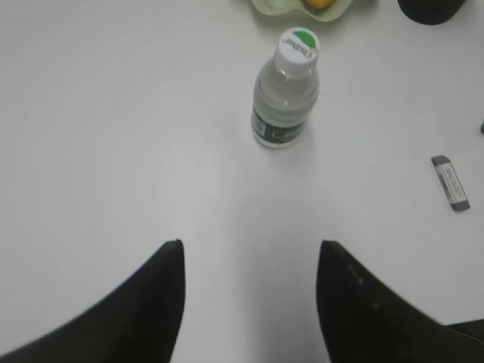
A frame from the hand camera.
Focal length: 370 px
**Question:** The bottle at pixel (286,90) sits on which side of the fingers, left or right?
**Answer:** Hmm, right.

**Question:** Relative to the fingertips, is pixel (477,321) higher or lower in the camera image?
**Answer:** Pixel (477,321) is lower in the camera image.

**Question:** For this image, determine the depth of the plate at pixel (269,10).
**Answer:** Its depth is about 0.435 meters.

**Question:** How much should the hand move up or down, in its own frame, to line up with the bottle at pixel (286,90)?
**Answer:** Shift 0.025 meters up to line up.

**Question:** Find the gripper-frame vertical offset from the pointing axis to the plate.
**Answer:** You need 0.090 meters up.

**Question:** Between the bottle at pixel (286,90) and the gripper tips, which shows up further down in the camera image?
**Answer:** In the camera image, the gripper tips appear further down.

